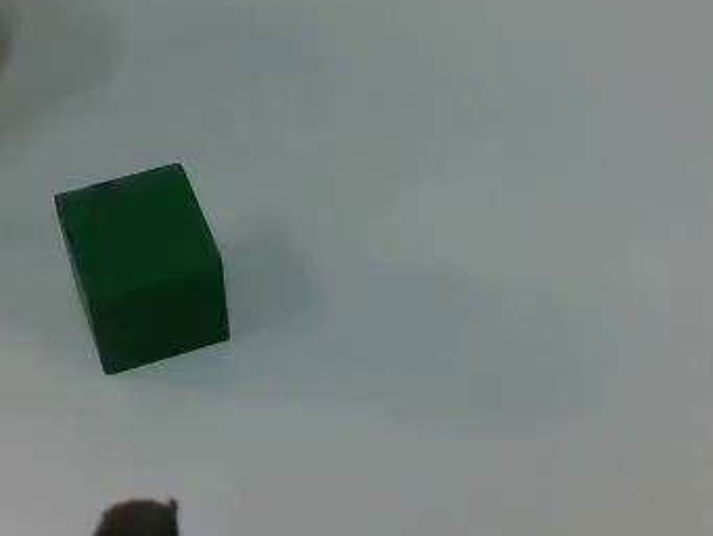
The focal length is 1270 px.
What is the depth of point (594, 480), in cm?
43.0
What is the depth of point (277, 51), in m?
0.573
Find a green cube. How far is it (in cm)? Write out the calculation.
Location: (143, 250)
Endpoints: (123, 178), (171, 354)
Span in pixels = sqrt((171 - 123)^2 + (354 - 178)^2) = 182 px
Real span: about 6.6 cm
Depth = focal length * real span / span in pixels = 1270 * 6.6 / 182 = 46.1 cm
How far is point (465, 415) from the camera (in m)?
0.448
